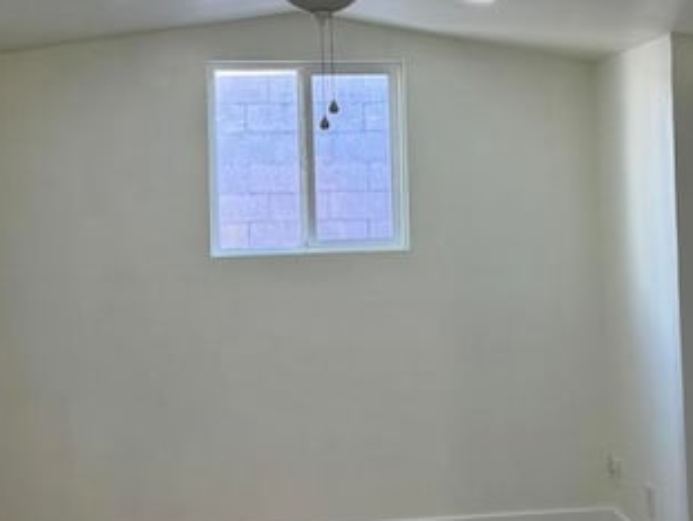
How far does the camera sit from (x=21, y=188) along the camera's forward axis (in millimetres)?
4978

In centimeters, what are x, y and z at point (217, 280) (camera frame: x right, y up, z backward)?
(-61, -9, -507)

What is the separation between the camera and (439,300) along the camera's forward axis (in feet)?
16.8

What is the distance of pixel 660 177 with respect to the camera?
4.27 metres

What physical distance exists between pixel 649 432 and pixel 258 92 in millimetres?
2459

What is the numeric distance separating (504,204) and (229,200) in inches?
53.6

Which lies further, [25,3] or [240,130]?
[240,130]

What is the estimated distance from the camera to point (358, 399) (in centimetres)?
512

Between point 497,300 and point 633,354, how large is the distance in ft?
2.40

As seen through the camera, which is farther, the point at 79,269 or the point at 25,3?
the point at 79,269

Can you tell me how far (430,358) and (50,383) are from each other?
1.80 metres

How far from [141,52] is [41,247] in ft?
3.39

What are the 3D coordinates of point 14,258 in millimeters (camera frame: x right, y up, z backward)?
(-1542, 18, -4994)

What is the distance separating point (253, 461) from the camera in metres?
5.10

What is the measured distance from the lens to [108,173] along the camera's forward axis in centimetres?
501

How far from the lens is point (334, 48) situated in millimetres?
5056

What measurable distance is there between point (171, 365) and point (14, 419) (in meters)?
0.74

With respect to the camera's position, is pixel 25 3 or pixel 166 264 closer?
pixel 25 3

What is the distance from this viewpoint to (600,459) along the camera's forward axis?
5.18m

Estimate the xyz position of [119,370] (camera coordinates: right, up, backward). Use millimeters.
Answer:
(-1064, -511, -5047)

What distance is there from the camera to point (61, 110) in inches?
196
